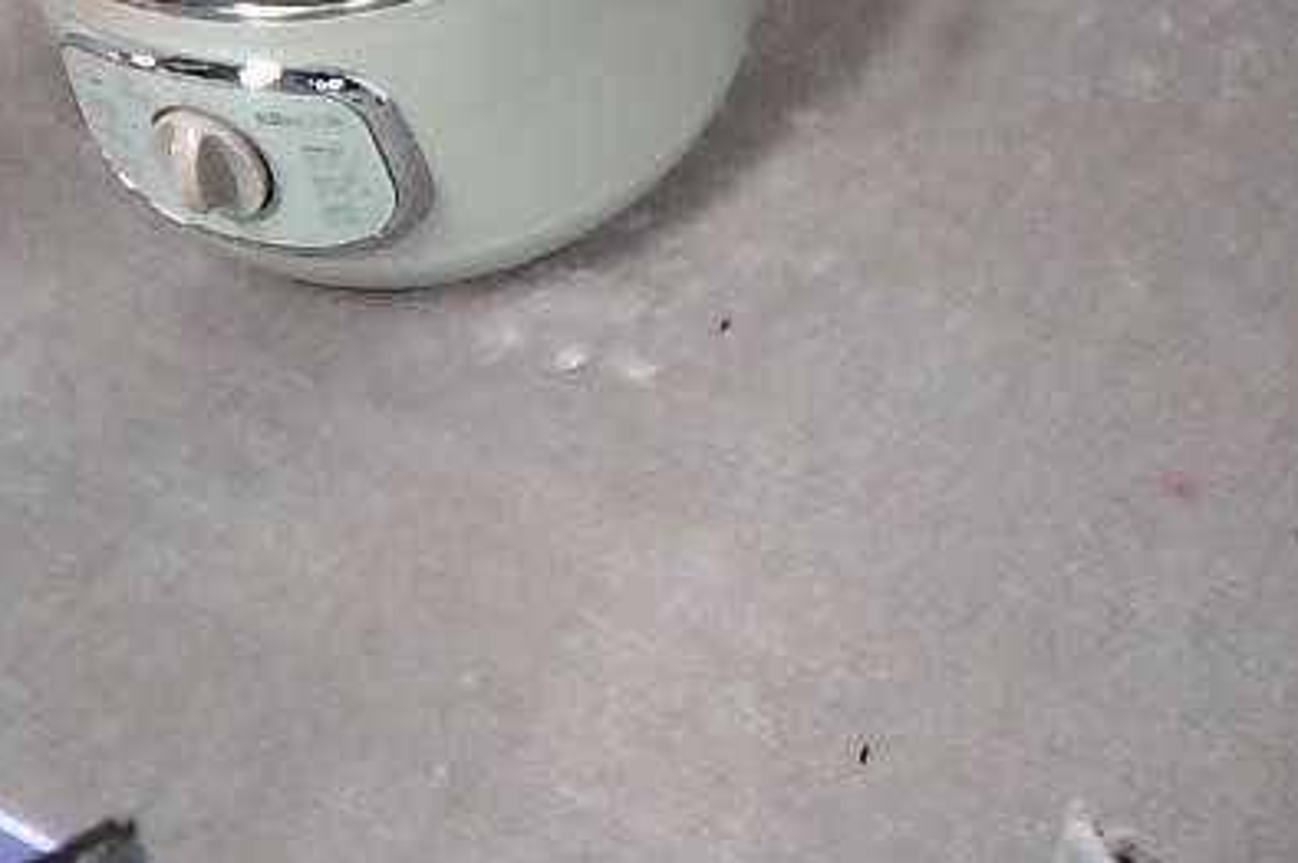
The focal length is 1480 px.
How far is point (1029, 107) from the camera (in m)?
0.540
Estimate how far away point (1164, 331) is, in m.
0.486
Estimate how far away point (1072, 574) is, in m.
0.448
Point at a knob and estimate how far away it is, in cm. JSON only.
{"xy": [219, 172], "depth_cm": 45.7}
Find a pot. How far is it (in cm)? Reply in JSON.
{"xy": [429, 123], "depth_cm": 44.9}
